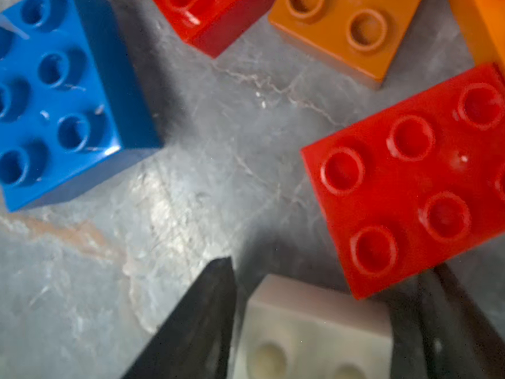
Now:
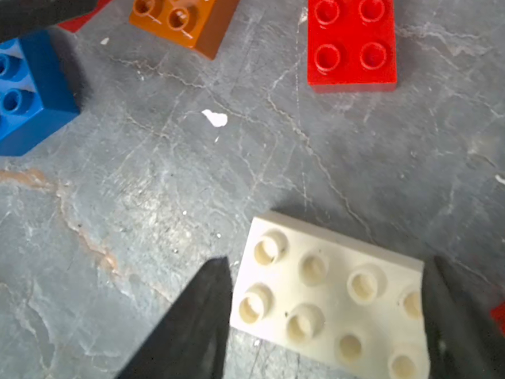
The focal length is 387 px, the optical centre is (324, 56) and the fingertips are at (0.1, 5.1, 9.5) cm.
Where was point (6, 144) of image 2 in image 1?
[56, 194]
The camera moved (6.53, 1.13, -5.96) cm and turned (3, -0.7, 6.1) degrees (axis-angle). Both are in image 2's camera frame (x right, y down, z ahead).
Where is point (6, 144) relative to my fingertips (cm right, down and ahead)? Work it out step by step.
Match in image 1: (56, 194)
Lens distortion: small
With the camera's turn undone = (56, 194) rotated by (-3, 0.7, -6.1) degrees = (75, 244)
Parallax in y = 244 - 144 = 100 px
Pixels from centre = 244 - 56 = 188 px
Depth = (focal length · move down - pixels from centre · move ahead) / parallax = (387 · 1.13 - 188 · (-5.96)) / 100 = (437.31 - (-1120.48)) / 100 = 1557.79 / 100 = 15.6 cm
Right of the camera ≈ -12.8 cm
Down from the camera ≈ 3.3 cm
From the fingertips = (right, down, depth) - fingertips = (-12.8, 3.3, 15.6) - (0.1, 5.1, 9.5) = (-12.9, -1.8, 6.1) cm
Between the fingers? no
